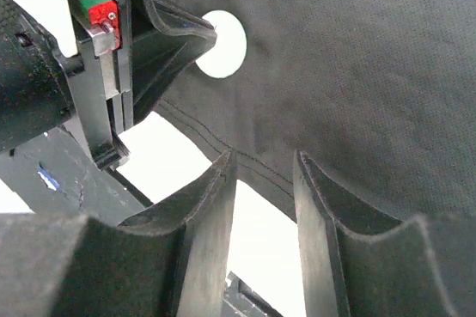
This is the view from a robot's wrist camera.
- Which side would I find the fabric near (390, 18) on relative to my fingers, left or right?
A. left B. right
- B
- Is the gripper going to be short of the fabric even after moving 31 millimetres in the direction it points?
A. No B. Yes
- B
